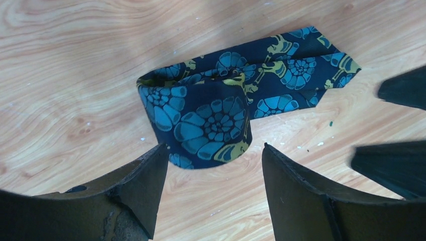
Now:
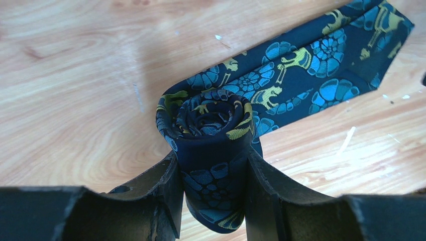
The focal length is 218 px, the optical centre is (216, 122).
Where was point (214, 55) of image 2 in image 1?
[144, 151]
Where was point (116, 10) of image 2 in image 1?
[72, 140]
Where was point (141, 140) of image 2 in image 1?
hidden
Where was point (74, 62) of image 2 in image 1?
[53, 174]
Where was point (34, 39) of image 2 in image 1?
[27, 167]
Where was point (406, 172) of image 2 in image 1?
hidden
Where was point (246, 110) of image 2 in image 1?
moved
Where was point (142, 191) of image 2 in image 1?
on the gripper
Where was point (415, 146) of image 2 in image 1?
[349, 178]
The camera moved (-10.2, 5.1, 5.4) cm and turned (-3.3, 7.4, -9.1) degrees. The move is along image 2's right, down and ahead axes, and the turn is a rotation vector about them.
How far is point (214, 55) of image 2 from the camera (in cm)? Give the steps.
Match in image 1: (144, 151)
Lens distortion: small
Without the rotation = (144, 151) rotated by (3.3, -7.4, 9.1) degrees = (109, 125)
Shift in x = 109 − 214 = -105 px
Pixels from centre = 109 − 216 = -107 px
Depth = (focal length × move right − pixels from centre × move ahead) / shift = (218 × (-10.2) − (-107) × 5.4) / (-105) = (-2223.6 − (-577.8)) / (-105) = -1645.8 / (-105) = 15.7 cm
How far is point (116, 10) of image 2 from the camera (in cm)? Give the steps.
Match in image 1: (72, 140)
Lens distortion: small
Without the rotation = (72, 140) rotated by (3.3, -7.4, 9.1) degrees = (27, 101)
Shift in y = 101 − 10 = 91 px
Pixels from centre = 101 − 122 = -21 px
Depth = (focal length × move down − pixels from centre × move ahead) / shift = (218 × 5.1 − (-21) × 5.4) / 91 = (1111.8 − (-113.4)) / 91 = 1225.2 / 91 = 13.5 cm
